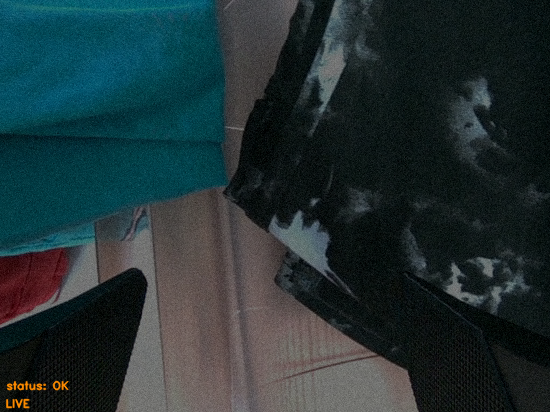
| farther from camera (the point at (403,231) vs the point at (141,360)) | the point at (141,360) |
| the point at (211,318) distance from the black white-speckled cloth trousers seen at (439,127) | 7 inches |
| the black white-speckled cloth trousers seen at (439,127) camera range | 8 inches |
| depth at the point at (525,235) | 7 inches |
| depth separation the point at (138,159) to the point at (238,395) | 5 inches |
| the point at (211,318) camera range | 11 inches |
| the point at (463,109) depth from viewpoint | 7 inches |
